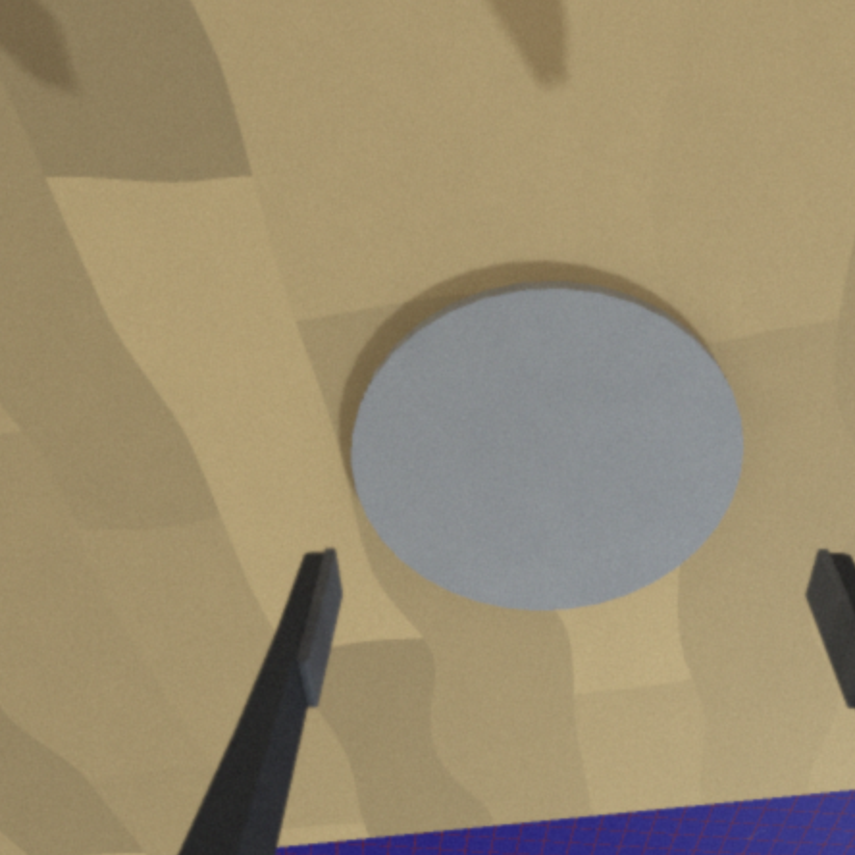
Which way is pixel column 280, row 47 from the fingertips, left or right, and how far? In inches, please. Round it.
left by 2
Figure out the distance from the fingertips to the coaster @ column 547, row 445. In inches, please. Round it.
2
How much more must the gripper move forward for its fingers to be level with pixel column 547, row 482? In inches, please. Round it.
2
